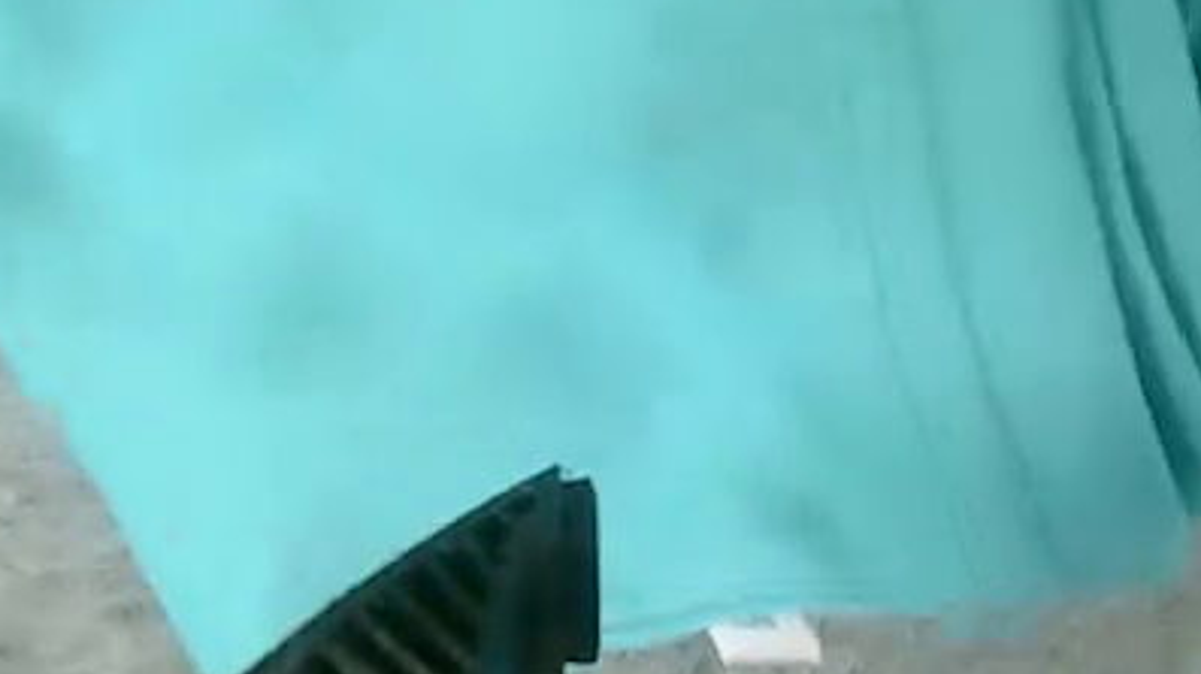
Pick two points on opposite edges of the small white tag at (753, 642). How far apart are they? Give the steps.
Actual size ≈ 1.7 cm
Opposite edges: (713, 646), (818, 637)
Apparent size = √((818 − 713)² + (646 − 637)²) = 105 px
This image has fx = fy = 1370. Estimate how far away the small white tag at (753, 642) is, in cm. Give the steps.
Depth = focal length × actual size / apparent size = 1370 × 1.7 / 105 = 22.2 cm
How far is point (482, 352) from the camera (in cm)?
19.1
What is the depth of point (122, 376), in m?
0.20
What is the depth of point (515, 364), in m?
0.19
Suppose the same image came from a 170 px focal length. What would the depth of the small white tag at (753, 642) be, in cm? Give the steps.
Depth = focal length × actual size / apparent size = 170 × 1.7 / 105 = 2.8 cm
